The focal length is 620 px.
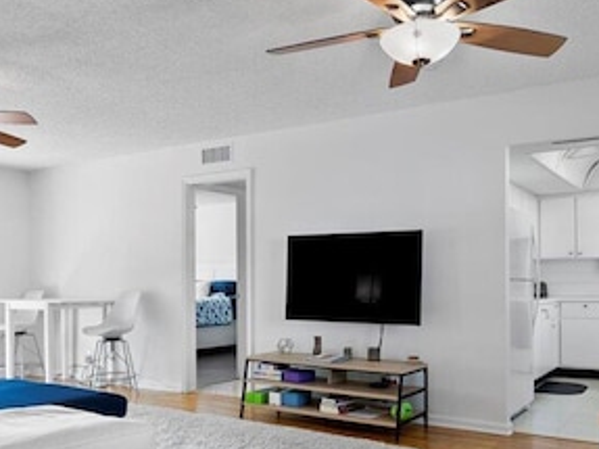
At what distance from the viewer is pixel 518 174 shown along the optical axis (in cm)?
638

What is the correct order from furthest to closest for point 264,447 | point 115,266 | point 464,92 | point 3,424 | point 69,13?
point 115,266
point 464,92
point 264,447
point 69,13
point 3,424

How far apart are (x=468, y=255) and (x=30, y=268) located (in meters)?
5.44

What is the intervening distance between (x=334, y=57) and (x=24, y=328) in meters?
4.86

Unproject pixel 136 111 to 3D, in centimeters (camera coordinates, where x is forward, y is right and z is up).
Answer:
(513, -129, 87)

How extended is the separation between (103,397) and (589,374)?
18.6ft

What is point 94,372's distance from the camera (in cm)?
639

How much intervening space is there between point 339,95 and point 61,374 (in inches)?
177

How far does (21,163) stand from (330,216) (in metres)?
3.97

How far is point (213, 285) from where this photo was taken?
9538 millimetres

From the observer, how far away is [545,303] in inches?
265

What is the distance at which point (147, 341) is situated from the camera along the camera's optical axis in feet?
21.2

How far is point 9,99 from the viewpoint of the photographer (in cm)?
480

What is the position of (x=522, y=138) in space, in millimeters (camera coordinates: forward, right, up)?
(4481, 1593, 589)

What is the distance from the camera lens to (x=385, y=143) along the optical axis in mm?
5093

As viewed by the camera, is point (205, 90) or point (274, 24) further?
point (205, 90)

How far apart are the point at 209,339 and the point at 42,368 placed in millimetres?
2044

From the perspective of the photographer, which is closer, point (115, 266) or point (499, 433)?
point (499, 433)

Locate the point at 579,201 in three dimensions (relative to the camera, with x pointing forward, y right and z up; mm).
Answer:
(7245, 3268, 243)

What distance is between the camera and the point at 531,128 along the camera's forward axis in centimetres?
446

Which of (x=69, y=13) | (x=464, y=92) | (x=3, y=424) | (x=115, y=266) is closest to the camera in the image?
(x=3, y=424)

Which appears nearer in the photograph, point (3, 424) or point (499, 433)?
point (3, 424)

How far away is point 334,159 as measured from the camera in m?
5.33
